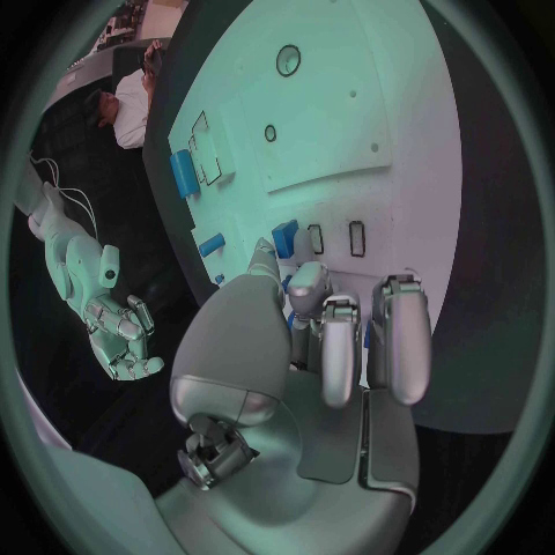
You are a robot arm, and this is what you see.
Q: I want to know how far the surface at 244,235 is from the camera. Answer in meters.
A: 0.208
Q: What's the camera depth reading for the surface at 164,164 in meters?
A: 0.284
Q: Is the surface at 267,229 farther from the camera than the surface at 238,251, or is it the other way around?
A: surface at 238,251
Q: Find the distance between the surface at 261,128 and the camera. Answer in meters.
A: 0.118
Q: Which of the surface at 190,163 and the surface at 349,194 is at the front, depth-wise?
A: surface at 349,194
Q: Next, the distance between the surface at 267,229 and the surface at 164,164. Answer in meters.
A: 0.339
